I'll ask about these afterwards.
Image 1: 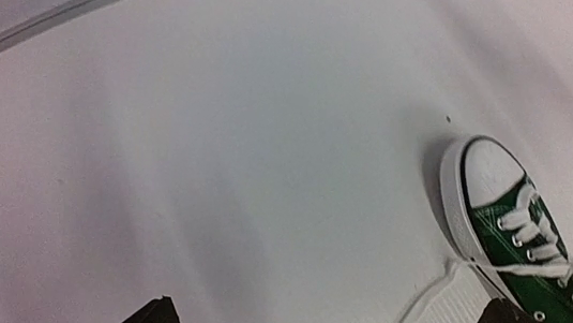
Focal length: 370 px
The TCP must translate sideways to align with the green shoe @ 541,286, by 15.4 cm right.
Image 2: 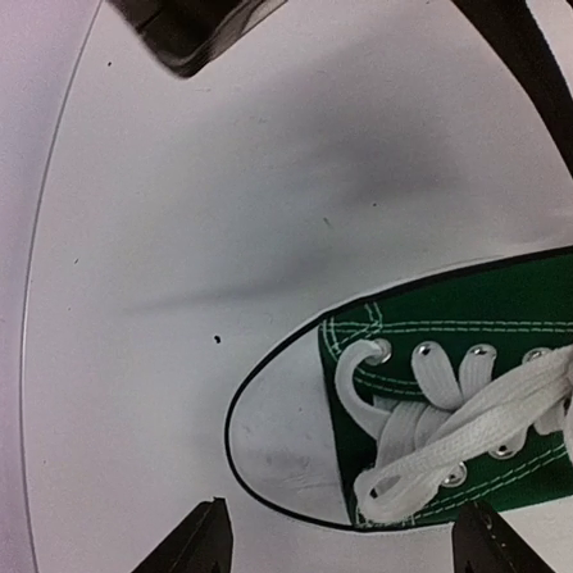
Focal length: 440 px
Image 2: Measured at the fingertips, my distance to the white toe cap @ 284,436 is 5.4 cm.
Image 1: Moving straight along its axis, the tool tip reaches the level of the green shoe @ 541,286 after 9.5 cm.
